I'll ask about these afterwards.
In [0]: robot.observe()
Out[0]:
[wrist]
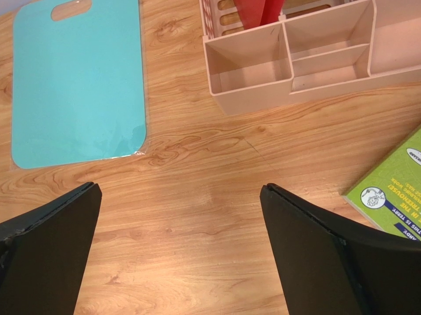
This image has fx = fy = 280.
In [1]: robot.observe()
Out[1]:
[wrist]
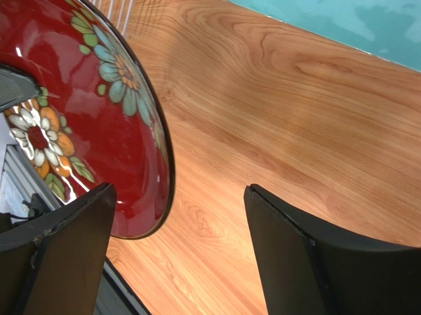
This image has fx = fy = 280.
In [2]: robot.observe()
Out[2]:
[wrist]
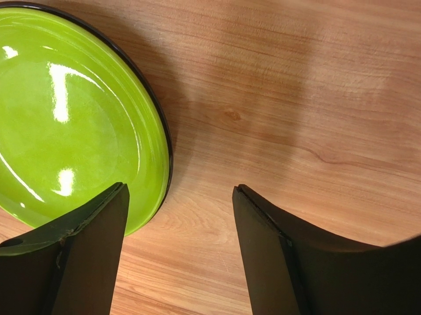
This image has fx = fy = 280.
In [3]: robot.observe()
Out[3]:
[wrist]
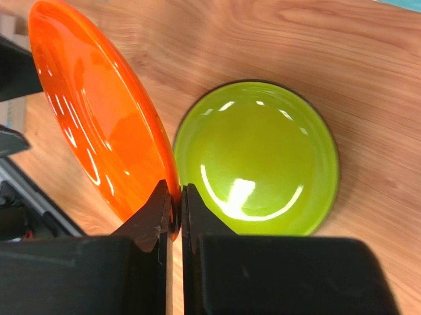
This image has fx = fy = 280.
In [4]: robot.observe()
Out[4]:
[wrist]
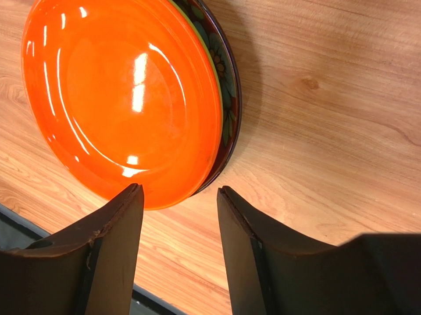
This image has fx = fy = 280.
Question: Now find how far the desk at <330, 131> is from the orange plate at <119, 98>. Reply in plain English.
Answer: The segment joining the orange plate at <119, 98> and the desk at <330, 131> has a length of 13.2 cm.

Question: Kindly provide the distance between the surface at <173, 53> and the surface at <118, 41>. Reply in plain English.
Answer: A string stretched from the surface at <173, 53> to the surface at <118, 41> would measure 3.8 cm.

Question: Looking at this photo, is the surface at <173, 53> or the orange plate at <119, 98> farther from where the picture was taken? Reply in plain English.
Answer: From the camera's viewpoint, the farther of the surface at <173, 53> and the orange plate at <119, 98> is the orange plate at <119, 98>.

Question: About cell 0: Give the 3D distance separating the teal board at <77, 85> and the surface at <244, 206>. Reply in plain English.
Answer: The distance from the teal board at <77, 85> to the surface at <244, 206> is 32.4 cm.

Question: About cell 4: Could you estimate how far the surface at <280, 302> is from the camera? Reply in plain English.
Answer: Judging by eye, the surface at <280, 302> is 6.2 cm from the camera.

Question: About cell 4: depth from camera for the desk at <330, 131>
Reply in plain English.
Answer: The desk at <330, 131> is at a depth of 16.5 cm.

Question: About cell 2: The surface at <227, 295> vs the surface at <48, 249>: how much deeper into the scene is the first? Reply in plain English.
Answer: The surface at <227, 295> sits deeper in the scene than the surface at <48, 249>, by 17.8 cm.

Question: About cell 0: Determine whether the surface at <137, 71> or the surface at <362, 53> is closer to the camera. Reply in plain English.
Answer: In the depth comparison of the surface at <137, 71> and the surface at <362, 53>, the closer one is the surface at <362, 53>.

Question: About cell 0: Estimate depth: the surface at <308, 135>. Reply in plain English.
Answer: In camera coordinates, the surface at <308, 135> has a depth of 36.1 cm.

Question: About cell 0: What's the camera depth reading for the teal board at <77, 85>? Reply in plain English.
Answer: Relative to the camera, the teal board at <77, 85> sits at a depth of 43.7 cm.

